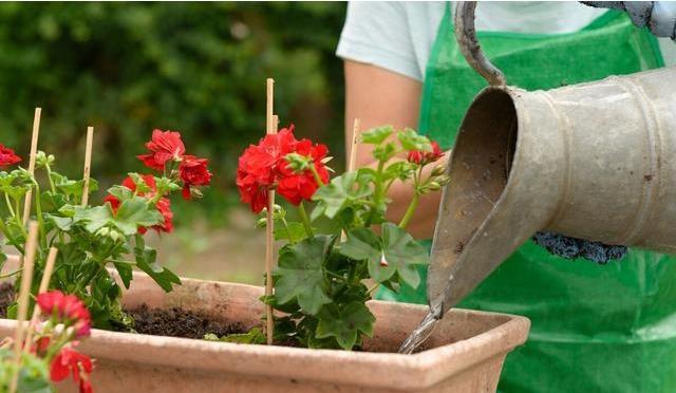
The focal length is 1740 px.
**Question:** Estimate the camera's range to the red flower cluster @ [277, 169]. Use m. Reply in plain English.
**Answer:** Roughly 1.57 m.

**Question:** Estimate the camera's range to the bamboo stake @ [269, 222]. Use m. Reply in plain English.
**Answer:** 1.63 m, roughly.

**Question:** Order the surface at [410, 74] and the surface at [472, 323] by distance to the camera: which is closest? Reply in plain English.
**Answer:** The surface at [472, 323] is nearer the lens.

